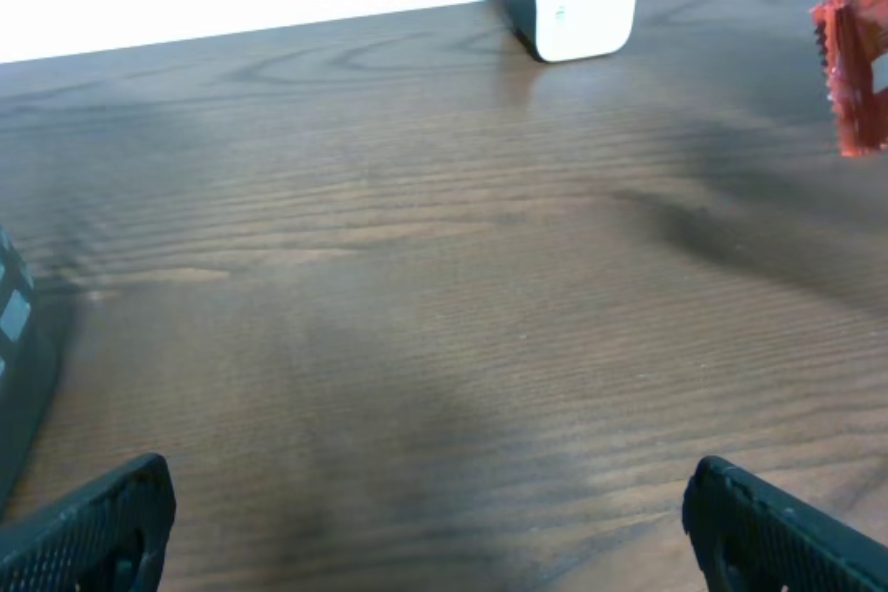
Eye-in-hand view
**Question:** Aligning with the orange-red snack wrapper. Lateral correction? Vertical correction?
A) 162 mm right; 73 mm up
B) 162 mm left; 73 mm up
C) 162 mm right; 73 mm down
D) 162 mm left; 73 mm down
**Answer:** A

**Question:** Say the depth of the orange-red snack wrapper.
A) 347 mm
B) 186 mm
**Answer:** B

